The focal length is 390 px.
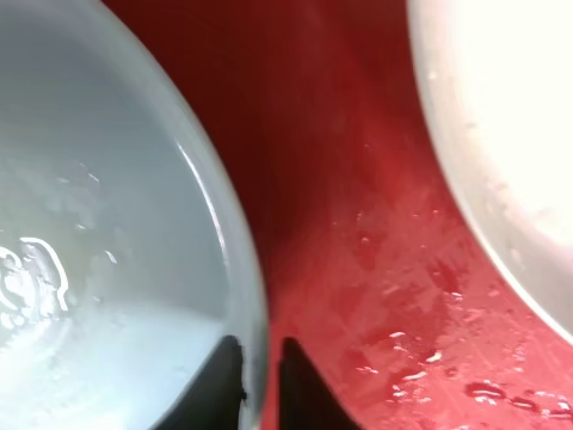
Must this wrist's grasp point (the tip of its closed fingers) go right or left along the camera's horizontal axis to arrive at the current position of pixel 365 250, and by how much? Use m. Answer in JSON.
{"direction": "right", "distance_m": 0.028}

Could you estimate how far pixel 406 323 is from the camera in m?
0.10

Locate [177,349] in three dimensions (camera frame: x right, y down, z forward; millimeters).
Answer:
(-33, 40, 114)

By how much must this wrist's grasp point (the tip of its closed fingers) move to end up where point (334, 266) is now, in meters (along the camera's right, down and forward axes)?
(0.020, -0.021, 0.008)

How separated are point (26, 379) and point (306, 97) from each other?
5.10 inches

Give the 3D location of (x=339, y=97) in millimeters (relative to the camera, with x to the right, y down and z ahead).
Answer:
(12, -27, 91)

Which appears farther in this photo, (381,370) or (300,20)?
(381,370)

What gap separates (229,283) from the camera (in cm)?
10.5

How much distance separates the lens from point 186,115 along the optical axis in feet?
0.31

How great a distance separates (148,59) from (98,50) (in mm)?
13

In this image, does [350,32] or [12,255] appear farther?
[12,255]

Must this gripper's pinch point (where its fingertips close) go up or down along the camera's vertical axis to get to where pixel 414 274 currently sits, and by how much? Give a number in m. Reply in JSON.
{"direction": "up", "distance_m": 0.020}

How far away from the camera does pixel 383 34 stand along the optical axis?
86mm

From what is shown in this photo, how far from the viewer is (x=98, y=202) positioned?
0.10m

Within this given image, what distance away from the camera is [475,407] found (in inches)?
4.28

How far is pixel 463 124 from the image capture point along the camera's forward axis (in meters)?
0.08

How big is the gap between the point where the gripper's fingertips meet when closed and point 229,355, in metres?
0.02

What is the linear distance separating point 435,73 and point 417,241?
3.9cm

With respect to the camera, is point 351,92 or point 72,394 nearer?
point 351,92

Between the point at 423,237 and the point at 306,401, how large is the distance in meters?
0.05

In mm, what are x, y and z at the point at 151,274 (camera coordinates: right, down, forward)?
(-39, 17, 108)

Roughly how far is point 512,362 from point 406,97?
0.07 metres

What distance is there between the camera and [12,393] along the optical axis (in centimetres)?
12.8

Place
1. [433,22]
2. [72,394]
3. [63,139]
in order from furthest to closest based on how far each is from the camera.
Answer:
1. [72,394]
2. [63,139]
3. [433,22]

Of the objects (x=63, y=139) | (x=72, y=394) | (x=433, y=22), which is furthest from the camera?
(x=72, y=394)

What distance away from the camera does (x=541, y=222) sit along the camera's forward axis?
0.289 feet
